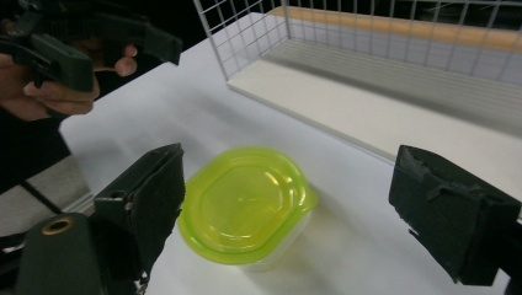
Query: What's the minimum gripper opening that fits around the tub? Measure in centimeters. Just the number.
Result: 10.0
